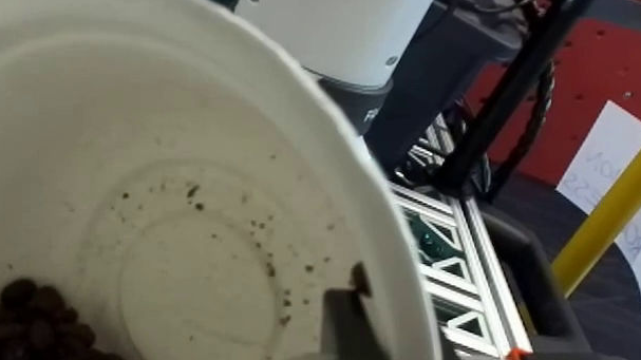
Am I right that the point at x=640, y=52 is closer to the camera than the point at x=270, y=248, or not? no
What's the camera depth reading for the tilted white bowl at x=142, y=105? 7.2 inches
What's the depth to the point at x=579, y=118? 138.3 inches
Which one is deeper in the image, the point at x=444, y=15 or the point at x=598, y=270? the point at x=598, y=270
Ranking the point at x=175, y=184 and the point at x=412, y=342 by distance from the camera, which comes out farther? the point at x=175, y=184
